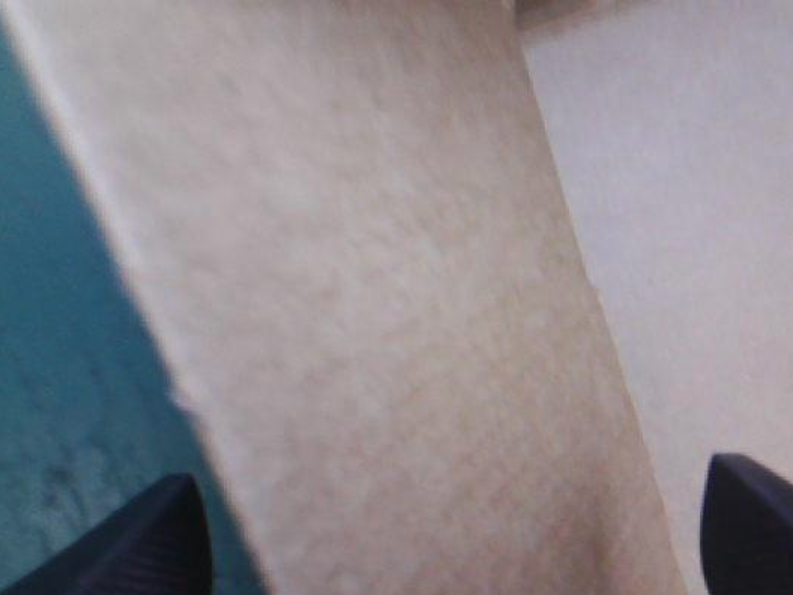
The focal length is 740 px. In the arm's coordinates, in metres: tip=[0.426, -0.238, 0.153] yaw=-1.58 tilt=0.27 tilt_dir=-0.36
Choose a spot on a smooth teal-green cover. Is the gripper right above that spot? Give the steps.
Smooth teal-green cover: pixel (77, 424)
Where the gripper would land: (423, 412)
Gap right in the image ≈ -0.087 m
Gap up in the image ≈ 0.001 m
Image right, in the arm's axes = (cos(yaw), sin(yaw)) = (cos(-1.58), sin(-1.58)) = (-0.009, -1.000)
Image up, in the arm's axes = (-sin(yaw), cos(yaw)) = (1.000, -0.009)
Move = gap right · image right + gap up · image up = -0.087 · (-0.009, -1.000) + 0.001 · (1.000, -0.009) = (0.002, 0.087) m
Target = tip + move = (0.426, -0.238) + (0.002, 0.087) = (0.428, -0.151) m
Length of the move = √(0.002² + 0.087²) = 0.087 m
Lined up (within 0.02 m)? 0.087 ≥ 0.02, so no
